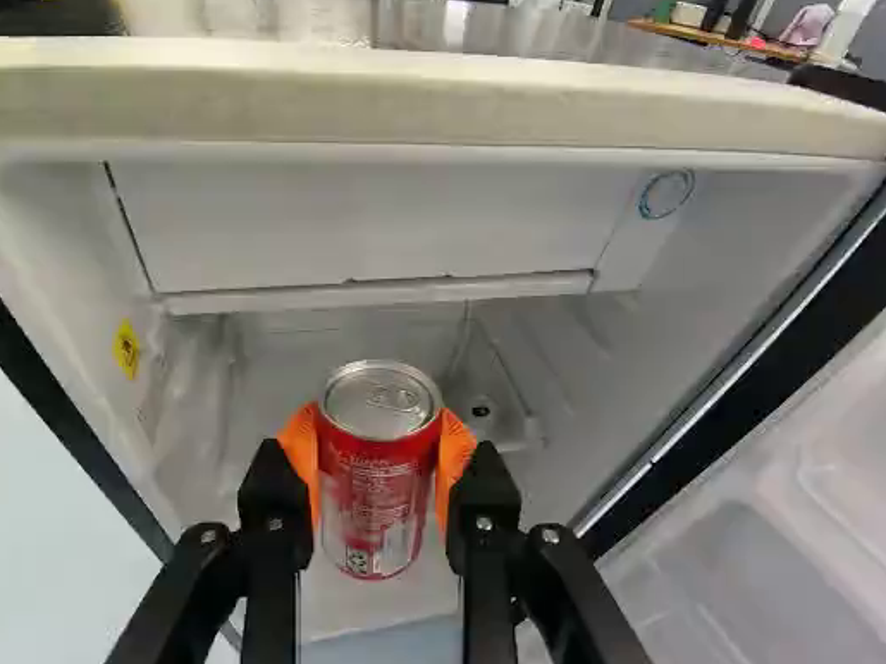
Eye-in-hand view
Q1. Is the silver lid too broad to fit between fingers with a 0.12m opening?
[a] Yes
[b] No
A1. [b] No

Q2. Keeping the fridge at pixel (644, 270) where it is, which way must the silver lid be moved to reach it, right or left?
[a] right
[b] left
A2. [a] right

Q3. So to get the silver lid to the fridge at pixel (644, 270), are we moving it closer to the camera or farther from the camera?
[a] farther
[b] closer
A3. [a] farther

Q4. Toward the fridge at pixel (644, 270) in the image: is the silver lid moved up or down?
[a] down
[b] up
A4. [b] up

